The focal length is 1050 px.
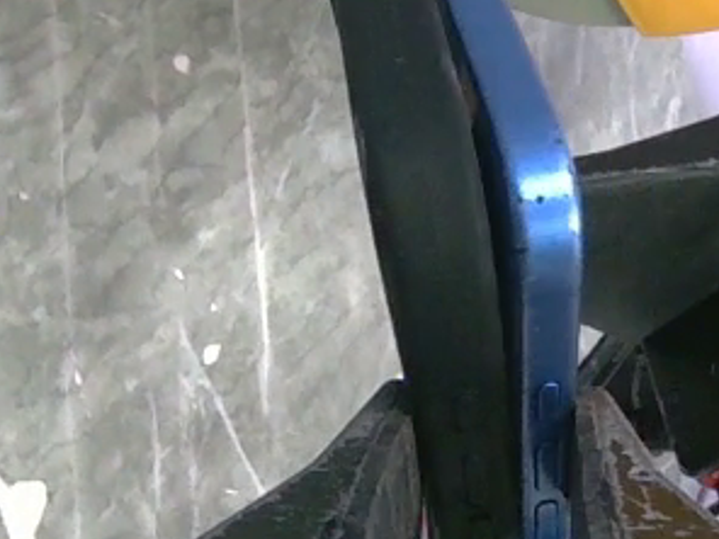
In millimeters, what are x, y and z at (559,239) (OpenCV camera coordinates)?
(23, -3, 117)

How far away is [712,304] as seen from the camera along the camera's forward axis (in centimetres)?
23.0

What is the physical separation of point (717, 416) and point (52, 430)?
7.29 inches

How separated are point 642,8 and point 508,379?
0.317 metres

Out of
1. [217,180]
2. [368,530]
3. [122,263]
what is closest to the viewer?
[368,530]

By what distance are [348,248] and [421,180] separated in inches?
11.91

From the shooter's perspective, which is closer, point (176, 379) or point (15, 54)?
point (15, 54)

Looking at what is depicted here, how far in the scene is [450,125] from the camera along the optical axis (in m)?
0.118

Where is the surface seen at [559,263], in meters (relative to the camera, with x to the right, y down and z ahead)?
(0.023, -0.001, 0.119)

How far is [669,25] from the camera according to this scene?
413 millimetres

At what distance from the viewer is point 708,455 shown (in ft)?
0.716

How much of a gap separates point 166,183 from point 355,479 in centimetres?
25.5

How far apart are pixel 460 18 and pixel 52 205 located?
0.211 metres

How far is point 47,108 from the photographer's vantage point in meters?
0.316

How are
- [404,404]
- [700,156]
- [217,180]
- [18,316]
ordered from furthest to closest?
[217,180], [18,316], [700,156], [404,404]

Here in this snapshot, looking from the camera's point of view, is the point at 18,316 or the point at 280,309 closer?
the point at 18,316

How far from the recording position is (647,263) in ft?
0.717

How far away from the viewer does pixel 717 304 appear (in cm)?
22.9

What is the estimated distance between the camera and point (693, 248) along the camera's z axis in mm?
217

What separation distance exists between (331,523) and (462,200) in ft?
0.133

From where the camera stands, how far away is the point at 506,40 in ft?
0.416

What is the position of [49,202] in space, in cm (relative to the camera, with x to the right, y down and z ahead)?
(-8.5, -1.9, 31.5)

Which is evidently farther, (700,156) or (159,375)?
(159,375)
